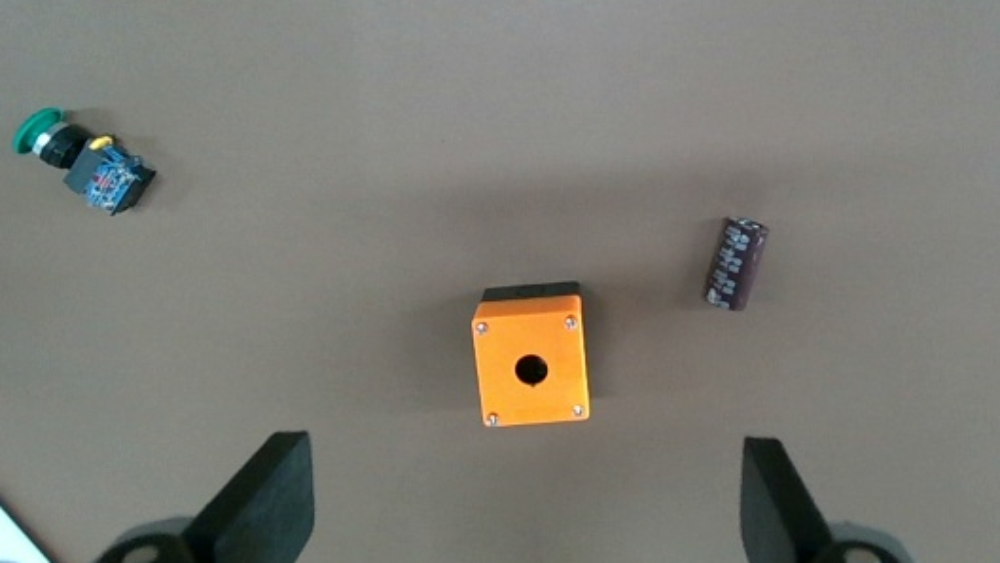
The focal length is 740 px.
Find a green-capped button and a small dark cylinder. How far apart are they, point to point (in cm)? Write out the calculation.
Green-capped button: at (78, 165), depth ≈ 49.1 cm
Small dark cylinder: at (737, 262), depth ≈ 51.0 cm
Gap across the image ≈ 45.3 cm
Depth gap = 51.0 - 49.1 = 1.9 cm
Total distance = √(gap across the image² + depth gap²) = √(45.3² + 1.9²) = 45.3 cm
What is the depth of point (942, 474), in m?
0.576
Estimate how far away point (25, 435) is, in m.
0.561
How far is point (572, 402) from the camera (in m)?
0.490
